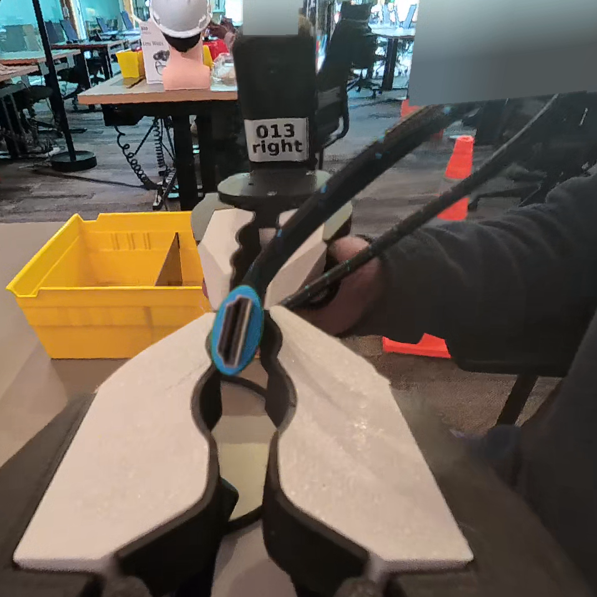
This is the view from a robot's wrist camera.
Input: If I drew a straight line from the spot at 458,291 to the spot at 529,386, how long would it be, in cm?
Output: The spot at 458,291 and the spot at 529,386 sit about 52.9cm from each other.
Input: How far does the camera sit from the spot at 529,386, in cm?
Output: In this image, the depth of the spot at 529,386 is roughly 81.6cm.
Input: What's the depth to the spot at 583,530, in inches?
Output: The camera is separated from the spot at 583,530 by 10.4in.
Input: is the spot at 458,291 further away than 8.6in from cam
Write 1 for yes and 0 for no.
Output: 1
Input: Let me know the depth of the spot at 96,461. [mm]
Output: The camera sees the spot at 96,461 at a depth of 71mm.
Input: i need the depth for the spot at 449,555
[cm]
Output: The z-distance from the camera to the spot at 449,555 is 6.2cm.
